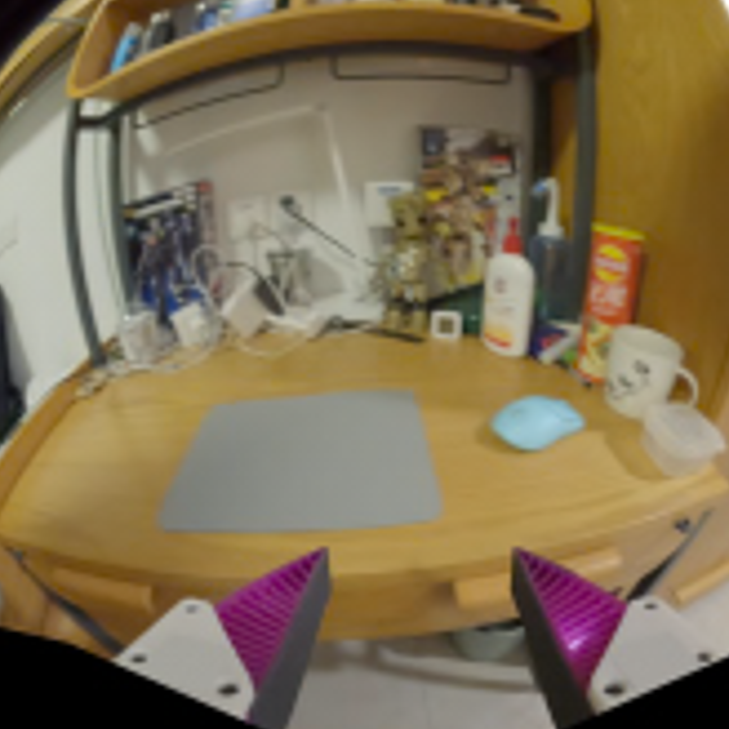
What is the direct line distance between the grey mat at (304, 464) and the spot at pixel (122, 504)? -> 208mm
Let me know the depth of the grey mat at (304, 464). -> 370mm
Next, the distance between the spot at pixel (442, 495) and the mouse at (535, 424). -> 123mm
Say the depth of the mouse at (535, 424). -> 357mm
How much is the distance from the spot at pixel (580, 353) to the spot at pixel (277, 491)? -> 418mm
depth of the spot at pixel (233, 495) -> 337mm
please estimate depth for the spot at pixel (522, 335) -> 518mm
